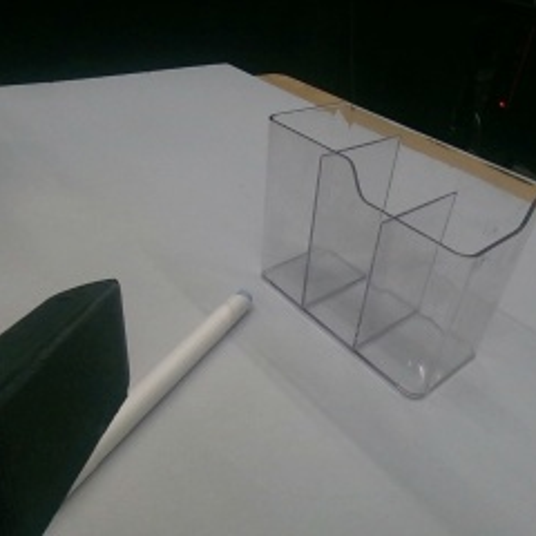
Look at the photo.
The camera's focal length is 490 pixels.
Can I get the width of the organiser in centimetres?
12.8 cm
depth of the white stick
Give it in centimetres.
22.6 cm
